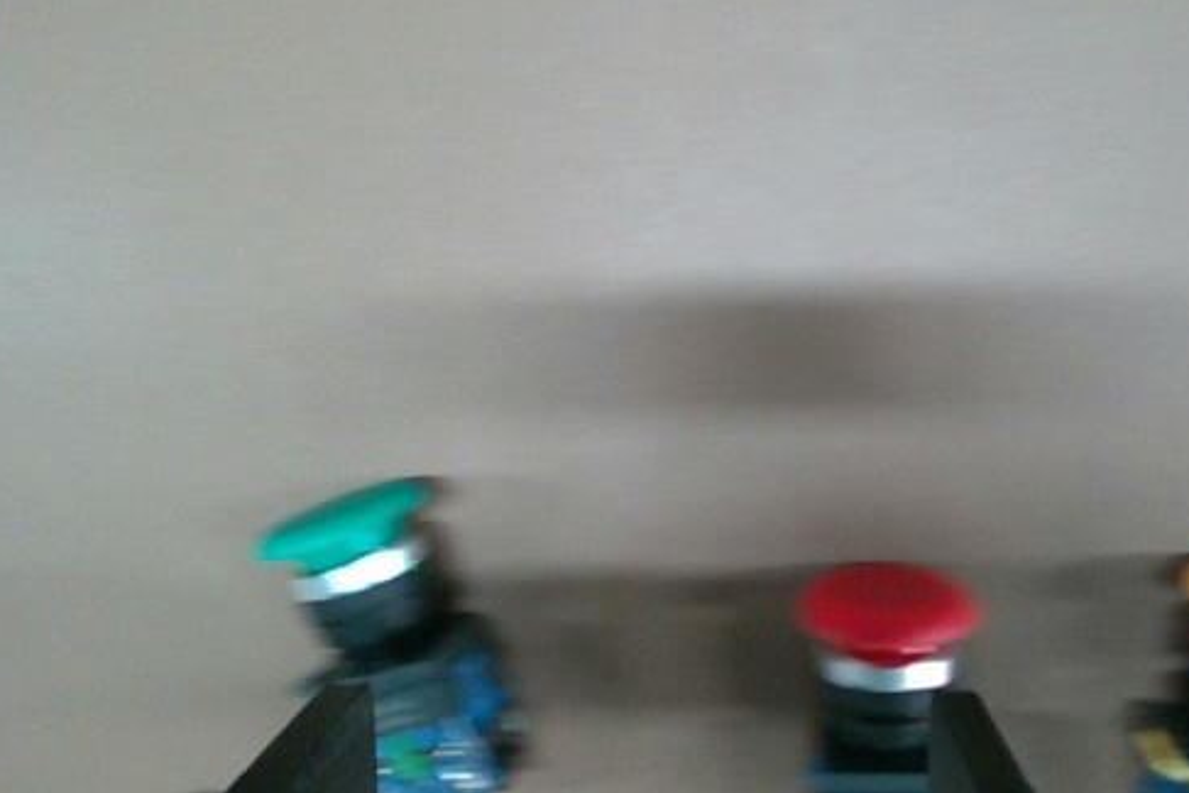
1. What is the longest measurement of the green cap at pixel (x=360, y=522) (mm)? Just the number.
41
